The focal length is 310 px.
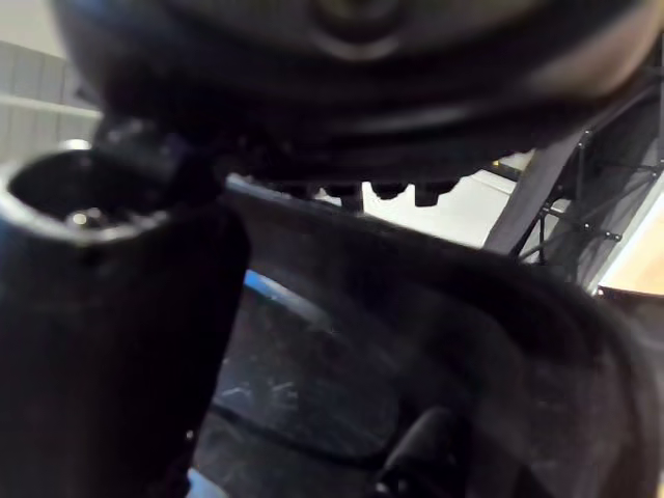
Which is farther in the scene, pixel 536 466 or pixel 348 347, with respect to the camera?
pixel 348 347

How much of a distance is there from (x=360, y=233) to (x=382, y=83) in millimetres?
49

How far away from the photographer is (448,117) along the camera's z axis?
5.7 centimetres

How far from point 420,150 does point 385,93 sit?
0.013m

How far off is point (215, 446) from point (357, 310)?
7.4 cm

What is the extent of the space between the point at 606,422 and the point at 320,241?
0.093m

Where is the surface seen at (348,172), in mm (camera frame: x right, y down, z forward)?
(1, -18, 68)

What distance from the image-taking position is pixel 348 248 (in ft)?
0.327

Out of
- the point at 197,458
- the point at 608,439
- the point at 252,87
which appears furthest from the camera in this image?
the point at 197,458

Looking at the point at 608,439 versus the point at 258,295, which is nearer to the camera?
the point at 608,439

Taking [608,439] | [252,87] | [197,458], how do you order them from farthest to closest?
[197,458], [608,439], [252,87]

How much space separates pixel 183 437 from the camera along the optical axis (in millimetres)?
73

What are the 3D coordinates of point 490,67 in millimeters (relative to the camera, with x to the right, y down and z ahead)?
(24, -31, 51)

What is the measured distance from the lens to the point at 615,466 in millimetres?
78

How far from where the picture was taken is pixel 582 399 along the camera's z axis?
3.33 inches

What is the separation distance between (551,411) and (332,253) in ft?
0.256

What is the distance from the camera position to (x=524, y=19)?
4.7 centimetres

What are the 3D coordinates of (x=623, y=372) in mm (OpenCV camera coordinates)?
(74, 31, 81)

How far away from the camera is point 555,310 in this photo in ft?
0.272

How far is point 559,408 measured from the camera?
8.7 cm

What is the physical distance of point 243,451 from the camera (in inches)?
4.54

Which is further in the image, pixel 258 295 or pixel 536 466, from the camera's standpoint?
pixel 258 295

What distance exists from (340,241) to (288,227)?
1.7cm
